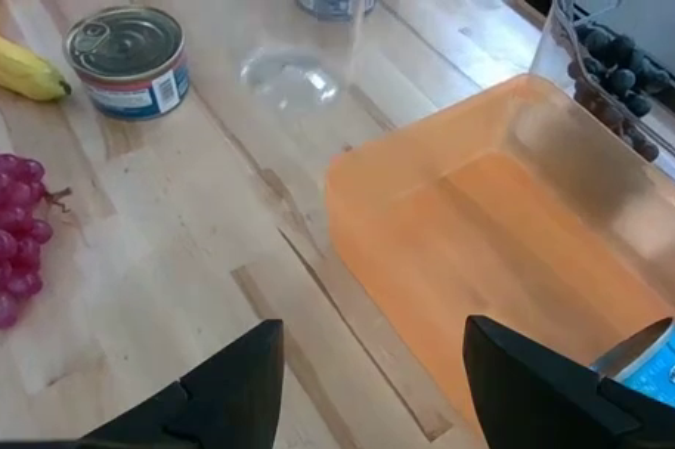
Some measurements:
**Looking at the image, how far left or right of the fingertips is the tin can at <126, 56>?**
About 16.5 centimeters left.

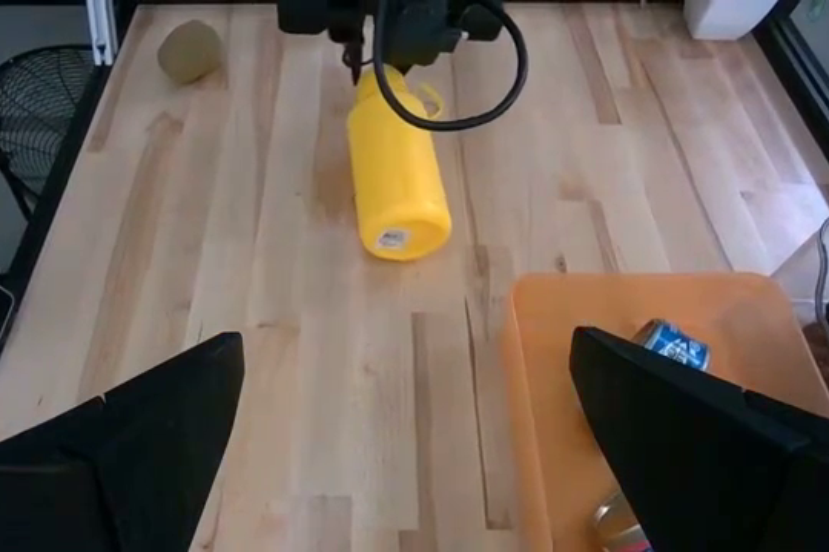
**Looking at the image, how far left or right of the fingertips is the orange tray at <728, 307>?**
About 25.3 centimeters right.

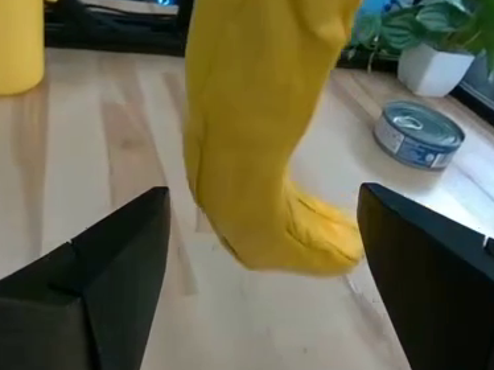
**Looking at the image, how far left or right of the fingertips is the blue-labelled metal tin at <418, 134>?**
About 17.3 centimeters right.

